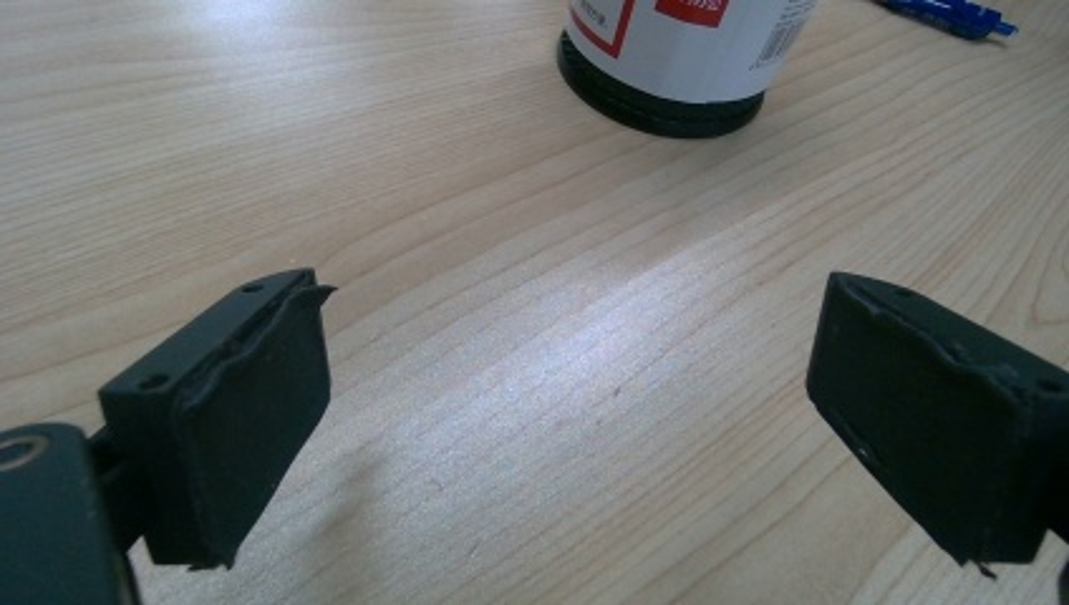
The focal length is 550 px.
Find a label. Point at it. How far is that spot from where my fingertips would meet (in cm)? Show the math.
Where the fingertips would meet: pixel (584, 334), depth ≈ 11.2 cm
Label: pixel (697, 51), depth ≈ 16.8 cm
Forward = object depth - fingertip depth = 16.8 - 11.2 = 5.6 cm
Right of the fingertips ≈ 4.0 cm
Down from the fingertips ≈ -8.4 cm
Distance = sqrt(forward^2 + right^2 + down^2) = sqrt(5.6^2 + 4.0^2 + (-8.4)^2) = 10.9 cm
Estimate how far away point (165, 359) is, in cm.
6.6
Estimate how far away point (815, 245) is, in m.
0.176
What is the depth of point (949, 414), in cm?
6.8
